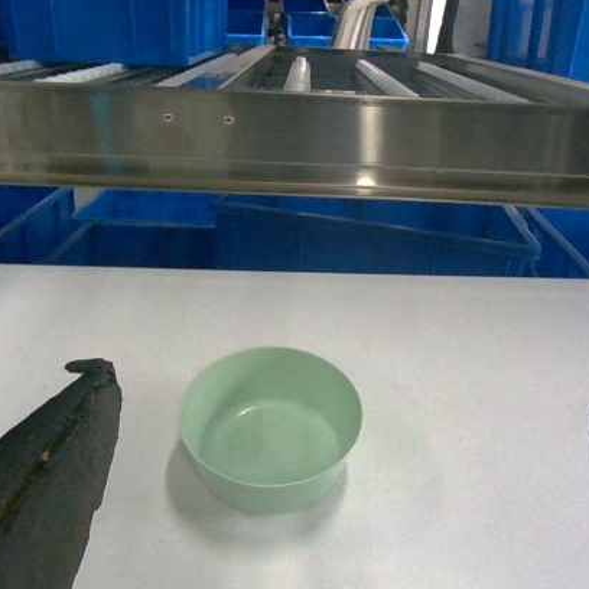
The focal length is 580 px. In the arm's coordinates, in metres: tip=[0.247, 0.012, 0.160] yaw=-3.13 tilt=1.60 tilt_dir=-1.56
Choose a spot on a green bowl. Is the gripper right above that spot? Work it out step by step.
Green bowl: pixel (270, 426)
Where the gripper would land: below the picture
Error right in the picture ≈ -0.031 m
Error up in the picture ≈ 0.232 m
Picture right, in the arm's axes = (cos(yaw), sin(yaw)) = (cos(-3.13), sin(-3.13)) = (-1.000, -0.012)
Picture up, in the arm's axes = (-sin(yaw), cos(yaw)) = (0.012, -1.000)
Move = error right × picture right + error up × picture up = -0.031 × (-1.000, -0.012) + 0.232 × (0.012, -1.000) = (0.034, -0.232) m
New position = tip + move = (0.247, 0.012) + (0.034, -0.232) = (0.281, -0.220) m
Length of the move = √(0.034² + (-0.232)²) = 0.234 m
Lined up (within 0.02 m)? 0.234 ≥ 0.02, so no
